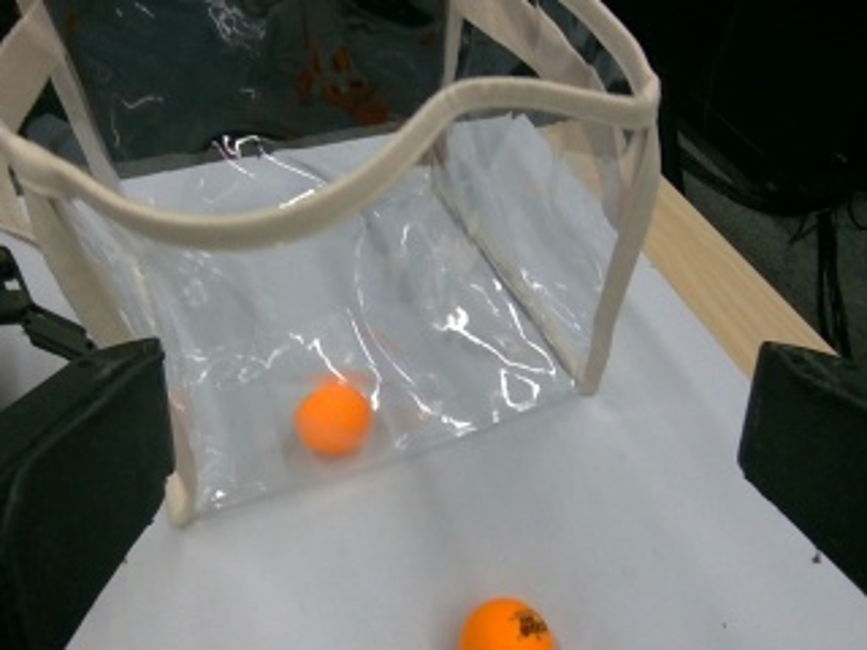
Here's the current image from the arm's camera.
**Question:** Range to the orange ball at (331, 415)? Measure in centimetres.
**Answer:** 30.3 cm

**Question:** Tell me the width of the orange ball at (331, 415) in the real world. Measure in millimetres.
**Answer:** 40 mm

